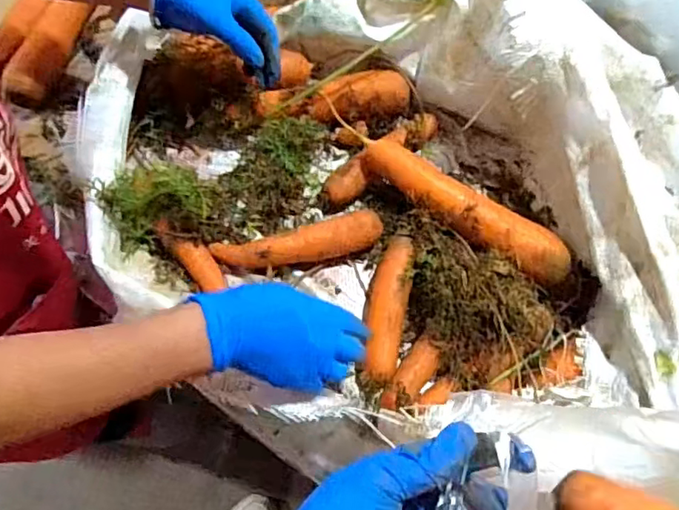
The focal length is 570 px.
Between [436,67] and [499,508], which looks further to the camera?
[436,67]

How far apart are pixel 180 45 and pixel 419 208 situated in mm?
309

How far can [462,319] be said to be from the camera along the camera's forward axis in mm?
508

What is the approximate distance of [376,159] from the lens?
568 mm

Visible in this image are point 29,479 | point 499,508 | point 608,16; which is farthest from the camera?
point 29,479

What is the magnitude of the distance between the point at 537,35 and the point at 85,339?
44.4cm

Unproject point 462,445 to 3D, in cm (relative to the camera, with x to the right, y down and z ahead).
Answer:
(6.0, 9.4, 28.1)

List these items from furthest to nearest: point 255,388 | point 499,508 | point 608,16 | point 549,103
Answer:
point 608,16, point 549,103, point 255,388, point 499,508

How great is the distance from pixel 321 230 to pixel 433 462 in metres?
0.302

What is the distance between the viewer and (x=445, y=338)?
512 mm

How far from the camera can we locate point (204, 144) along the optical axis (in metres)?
0.612

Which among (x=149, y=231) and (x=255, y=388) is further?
(x=149, y=231)

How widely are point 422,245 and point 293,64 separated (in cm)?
24.5

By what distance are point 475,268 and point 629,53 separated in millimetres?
239

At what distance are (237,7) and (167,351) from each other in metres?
0.312

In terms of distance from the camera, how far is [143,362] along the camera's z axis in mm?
387

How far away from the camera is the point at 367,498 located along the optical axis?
267mm

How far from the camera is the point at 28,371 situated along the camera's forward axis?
343mm

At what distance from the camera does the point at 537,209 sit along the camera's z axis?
2.046 ft

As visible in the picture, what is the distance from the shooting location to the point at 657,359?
0.475 metres

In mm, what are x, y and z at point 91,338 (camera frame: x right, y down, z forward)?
(-160, 54, 370)

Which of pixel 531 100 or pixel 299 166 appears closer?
pixel 531 100

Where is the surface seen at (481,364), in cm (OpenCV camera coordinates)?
(12.5, 9.6, 50.5)
